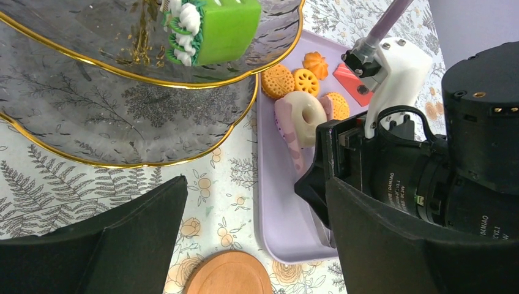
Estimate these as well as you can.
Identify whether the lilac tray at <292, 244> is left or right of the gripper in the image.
Right, no doubt.

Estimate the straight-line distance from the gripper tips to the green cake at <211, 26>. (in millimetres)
84 millimetres, roughly.

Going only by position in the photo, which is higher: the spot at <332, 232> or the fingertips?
The fingertips are higher in the photo.

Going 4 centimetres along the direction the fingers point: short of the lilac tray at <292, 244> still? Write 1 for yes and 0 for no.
0

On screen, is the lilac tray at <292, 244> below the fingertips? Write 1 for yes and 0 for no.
1.

